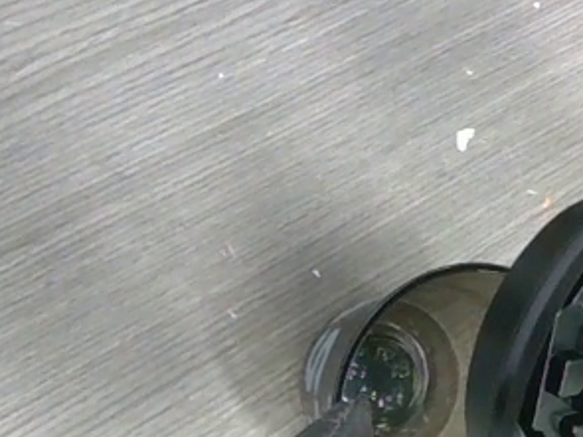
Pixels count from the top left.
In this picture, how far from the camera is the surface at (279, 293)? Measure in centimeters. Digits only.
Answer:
32.8
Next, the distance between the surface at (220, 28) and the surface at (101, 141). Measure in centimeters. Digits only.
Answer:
5.8
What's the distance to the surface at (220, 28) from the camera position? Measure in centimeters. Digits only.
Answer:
33.1
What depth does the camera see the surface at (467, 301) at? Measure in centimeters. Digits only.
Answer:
28.1
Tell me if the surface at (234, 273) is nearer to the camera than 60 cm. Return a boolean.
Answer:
true
